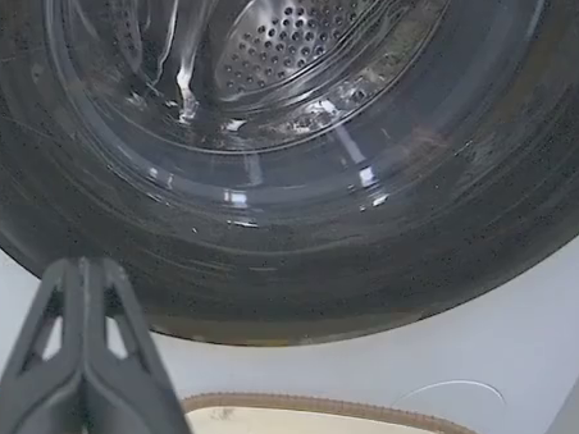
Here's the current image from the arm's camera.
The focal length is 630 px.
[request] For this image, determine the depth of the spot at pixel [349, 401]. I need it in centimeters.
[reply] The depth is 62.4 centimeters.
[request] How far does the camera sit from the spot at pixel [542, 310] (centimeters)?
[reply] Around 59.8 centimeters.
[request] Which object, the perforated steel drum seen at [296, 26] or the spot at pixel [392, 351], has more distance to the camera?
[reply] The spot at pixel [392, 351] is further away.
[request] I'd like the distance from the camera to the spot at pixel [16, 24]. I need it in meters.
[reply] 0.374 meters.
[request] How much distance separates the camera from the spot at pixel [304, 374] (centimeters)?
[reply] About 59.3 centimeters from the camera.
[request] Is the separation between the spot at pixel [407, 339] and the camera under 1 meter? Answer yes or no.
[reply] Yes
